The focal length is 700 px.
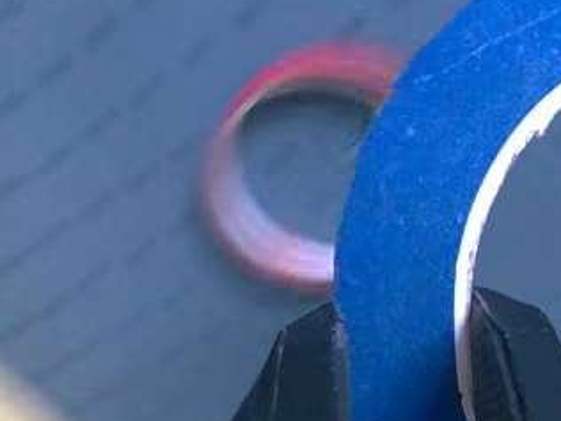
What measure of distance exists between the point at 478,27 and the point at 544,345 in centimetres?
4.7

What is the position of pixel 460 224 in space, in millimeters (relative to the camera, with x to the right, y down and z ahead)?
(25, 2, 96)

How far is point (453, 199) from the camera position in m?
0.097

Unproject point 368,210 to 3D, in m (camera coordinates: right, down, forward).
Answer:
(0.013, 0.000, 0.099)

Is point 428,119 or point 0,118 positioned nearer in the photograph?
point 428,119

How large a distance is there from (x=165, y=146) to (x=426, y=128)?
17.5 centimetres

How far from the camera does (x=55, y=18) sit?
9.69 inches

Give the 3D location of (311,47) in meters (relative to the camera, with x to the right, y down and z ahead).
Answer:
(0.011, -0.055, 0.241)

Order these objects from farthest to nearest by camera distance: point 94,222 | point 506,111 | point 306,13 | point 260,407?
point 94,222 → point 306,13 → point 506,111 → point 260,407

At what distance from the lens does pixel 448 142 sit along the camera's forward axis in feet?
0.323

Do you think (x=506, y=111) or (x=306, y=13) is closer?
(x=506, y=111)

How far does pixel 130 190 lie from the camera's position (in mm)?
271

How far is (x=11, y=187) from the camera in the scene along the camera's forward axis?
0.277 m

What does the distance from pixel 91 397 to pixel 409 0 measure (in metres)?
0.218

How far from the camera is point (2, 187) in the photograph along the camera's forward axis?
10.93 inches

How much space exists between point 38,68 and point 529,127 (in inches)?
7.91

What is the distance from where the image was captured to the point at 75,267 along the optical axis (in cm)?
28.9

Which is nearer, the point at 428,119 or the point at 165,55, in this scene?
the point at 428,119

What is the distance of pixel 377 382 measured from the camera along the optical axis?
0.310ft

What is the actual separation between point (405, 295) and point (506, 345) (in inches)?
0.75

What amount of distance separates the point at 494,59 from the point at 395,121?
17mm

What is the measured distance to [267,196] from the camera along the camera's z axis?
269 millimetres

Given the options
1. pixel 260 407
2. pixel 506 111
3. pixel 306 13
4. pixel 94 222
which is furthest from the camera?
pixel 94 222
